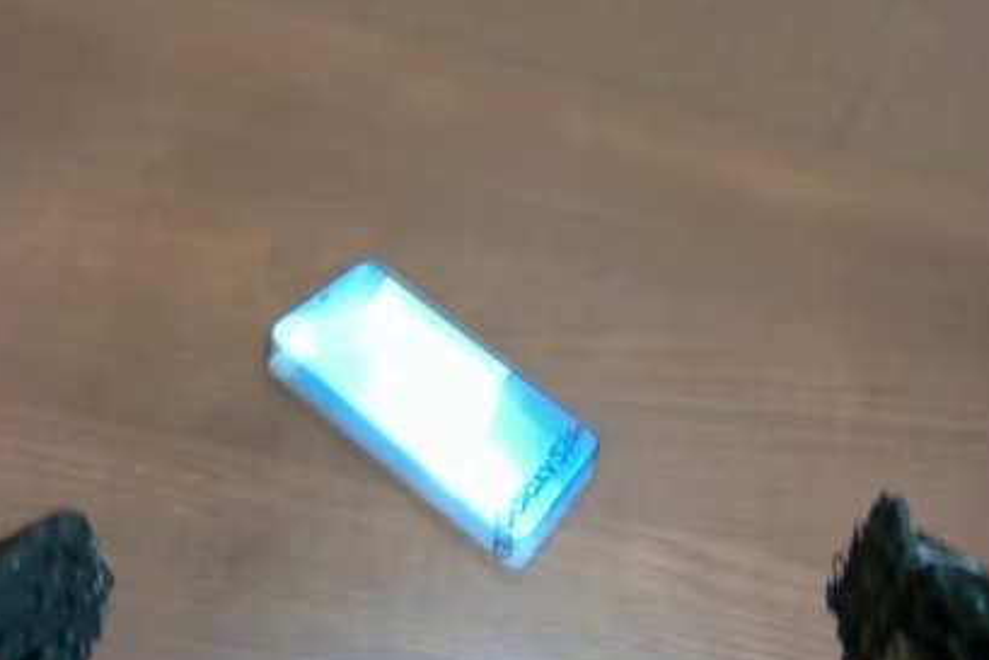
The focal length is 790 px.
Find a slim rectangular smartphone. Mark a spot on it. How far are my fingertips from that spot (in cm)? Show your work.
Where the fingertips would meet: at (478, 555), depth ≈ 9.5 cm
Slim rectangular smartphone: at (470, 433), depth ≈ 36.4 cm
Forward = object depth - fingertip depth = 36.4 - 9.5 = 26.9 cm
Right of the fingertips ≈ -0.6 cm
Down from the fingertips ≈ 3.9 cm
Straight-line distance = sqrt(forward^2 + right^2 + down^2) = sqrt(26.9^2 + (-0.6)^2 + 3.9^2) = 27.2 cm
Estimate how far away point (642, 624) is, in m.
0.329
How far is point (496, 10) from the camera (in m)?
0.591
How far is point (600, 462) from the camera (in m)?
0.379
